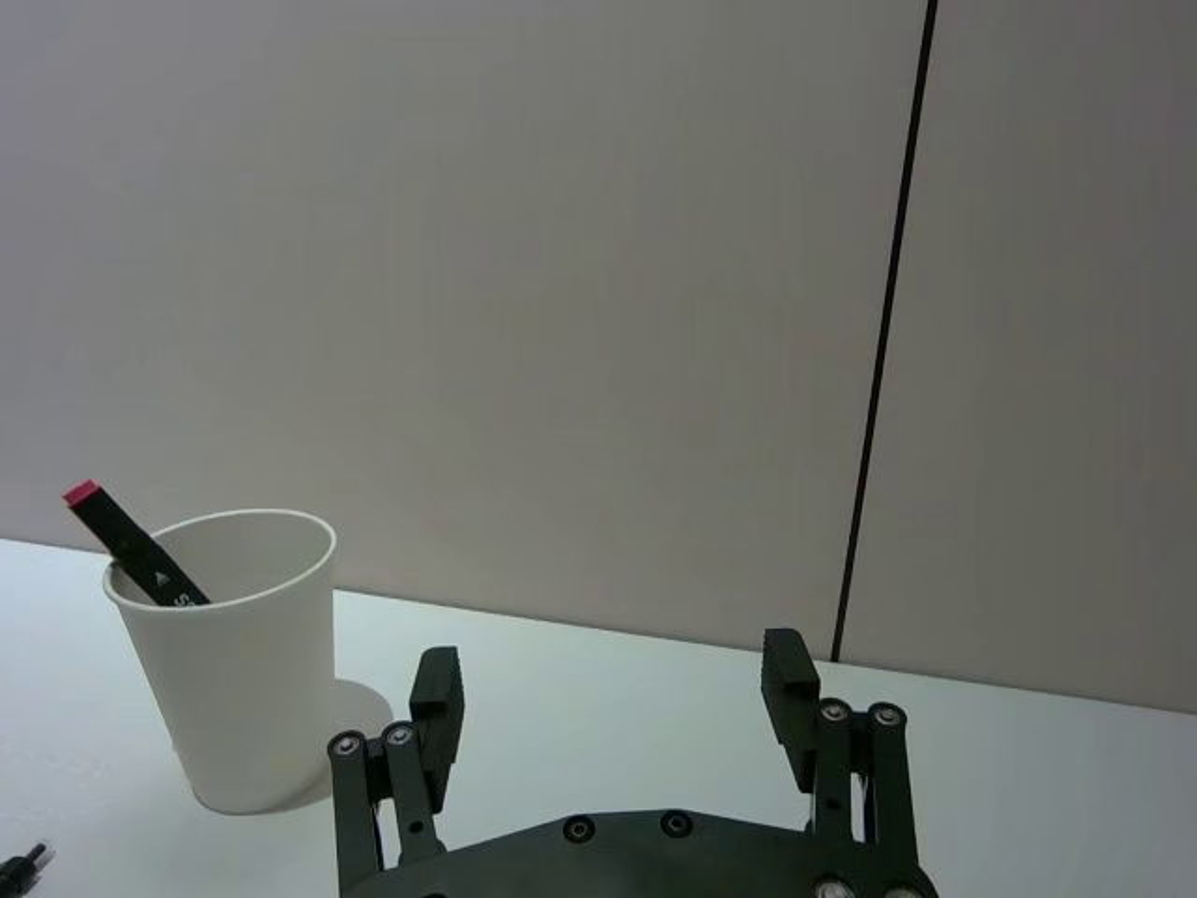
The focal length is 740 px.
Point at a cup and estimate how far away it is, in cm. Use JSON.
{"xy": [234, 655], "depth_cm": 28.6}
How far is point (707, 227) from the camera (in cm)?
36.6
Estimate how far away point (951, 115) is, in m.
0.324
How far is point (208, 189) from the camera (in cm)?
42.3
